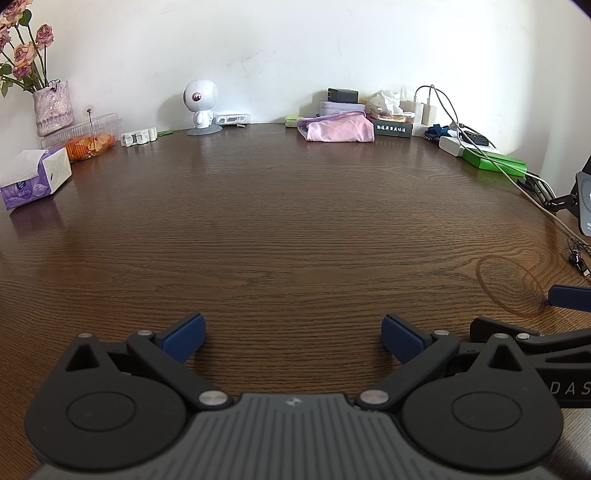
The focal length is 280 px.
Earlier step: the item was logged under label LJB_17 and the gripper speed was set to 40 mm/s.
how far away is the pink cloth seen at (340, 129) from the camera in this shot
Use cm.
=> 47.2 cm.
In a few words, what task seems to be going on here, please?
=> Unclear; the gripper is empty
How far back from the lens is the spot at pixel (161, 130) in cm?
=> 63.9 cm.
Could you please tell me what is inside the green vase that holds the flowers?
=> The vase is actually a pale pinkish-purple rather than green, and it holds pink roses.
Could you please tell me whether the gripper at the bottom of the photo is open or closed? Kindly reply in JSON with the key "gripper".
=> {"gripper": "open"}
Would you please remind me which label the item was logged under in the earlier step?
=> The item was logged under the label LJB_17.
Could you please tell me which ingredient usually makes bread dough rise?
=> Yeast
